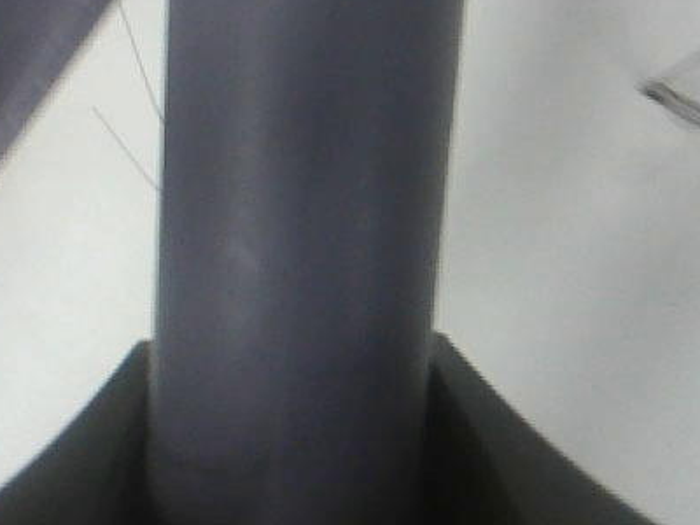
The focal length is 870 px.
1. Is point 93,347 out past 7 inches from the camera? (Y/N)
Y.
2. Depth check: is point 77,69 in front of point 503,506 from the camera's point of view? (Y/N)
N.
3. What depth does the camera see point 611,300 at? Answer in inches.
About 13.8 inches.
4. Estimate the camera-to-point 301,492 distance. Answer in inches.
About 3.6 inches.
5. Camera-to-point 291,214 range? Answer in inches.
About 3.4 inches.
